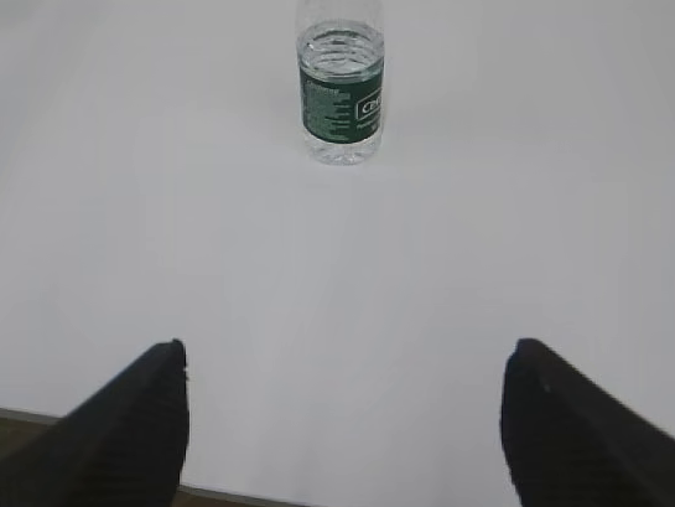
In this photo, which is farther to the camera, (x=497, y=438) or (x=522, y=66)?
(x=522, y=66)

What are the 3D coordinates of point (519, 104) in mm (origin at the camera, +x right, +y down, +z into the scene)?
(152, -124, 503)

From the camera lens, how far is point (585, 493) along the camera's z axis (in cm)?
8.5

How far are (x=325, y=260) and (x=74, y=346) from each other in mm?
161

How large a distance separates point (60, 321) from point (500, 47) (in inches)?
16.86

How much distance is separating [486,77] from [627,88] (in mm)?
118

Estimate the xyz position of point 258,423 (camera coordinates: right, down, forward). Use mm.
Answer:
(-44, 94, 341)

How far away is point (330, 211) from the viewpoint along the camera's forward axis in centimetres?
43.6

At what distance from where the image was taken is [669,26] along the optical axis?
1.849 ft

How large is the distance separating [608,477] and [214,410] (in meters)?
0.292

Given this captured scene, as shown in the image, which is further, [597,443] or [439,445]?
[439,445]

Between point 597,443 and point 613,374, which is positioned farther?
point 613,374

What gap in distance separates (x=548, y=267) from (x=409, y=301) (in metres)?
0.098

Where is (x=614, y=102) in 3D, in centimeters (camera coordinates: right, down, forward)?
(23.1, -12.6, 50.2)

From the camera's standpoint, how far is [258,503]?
1.059 feet

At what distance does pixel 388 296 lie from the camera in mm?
390

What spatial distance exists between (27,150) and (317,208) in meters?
0.232

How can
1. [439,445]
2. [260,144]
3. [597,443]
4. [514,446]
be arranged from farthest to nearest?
1. [260,144]
2. [439,445]
3. [514,446]
4. [597,443]

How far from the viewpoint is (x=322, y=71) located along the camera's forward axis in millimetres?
395

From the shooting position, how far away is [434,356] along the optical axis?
1.196ft

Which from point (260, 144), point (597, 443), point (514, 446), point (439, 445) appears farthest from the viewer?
point (260, 144)

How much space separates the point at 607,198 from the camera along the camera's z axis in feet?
1.439

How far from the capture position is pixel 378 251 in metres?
0.413
